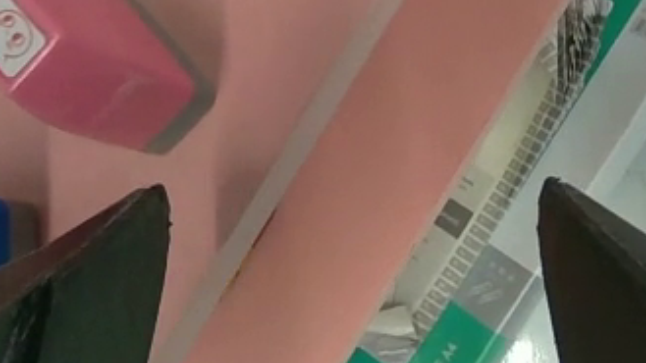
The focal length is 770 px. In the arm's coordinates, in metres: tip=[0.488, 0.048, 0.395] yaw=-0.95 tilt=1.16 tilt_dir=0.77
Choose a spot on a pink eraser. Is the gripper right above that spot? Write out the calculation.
Pink eraser: at (75, 51)
Spot straight below the gripper: (375, 210)
Gap right in the image ≈ -0.043 m
Gap up in the image ≈ 0.024 m
Image right, in the arm's axes = (cos(yaw), sin(yaw)) = (cos(-0.95), sin(-0.95)) = (0.582, -0.813)
Image up, in the arm's axes = (-sin(yaw), cos(yaw)) = (0.813, 0.582)
Move = gap right × image right + gap up × image up = -0.043 × (0.582, -0.813) + 0.024 × (0.813, 0.582) = (-0.006, 0.049) m
Target = tip + move = (0.488, 0.048) + (-0.006, 0.049) = (0.482, 0.097) m
Distance to move = √((-0.006)² + 0.049²) = 0.049 m
Lined up (within 0.02 m)? 0.049 ≥ 0.02, so no
